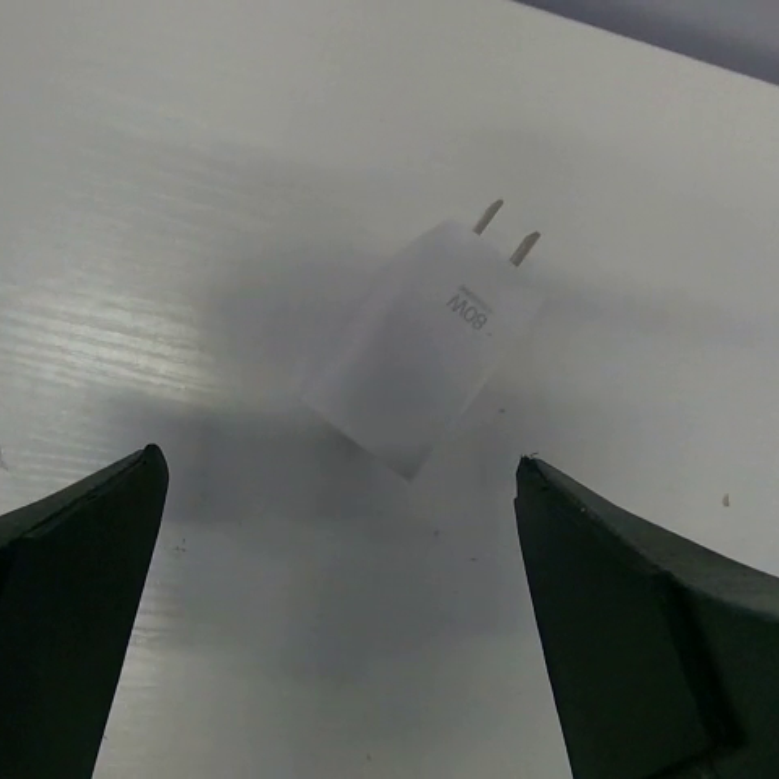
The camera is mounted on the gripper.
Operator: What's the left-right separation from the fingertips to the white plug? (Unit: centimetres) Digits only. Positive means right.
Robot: 1.9
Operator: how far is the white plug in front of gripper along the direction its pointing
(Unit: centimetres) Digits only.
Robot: 2.1
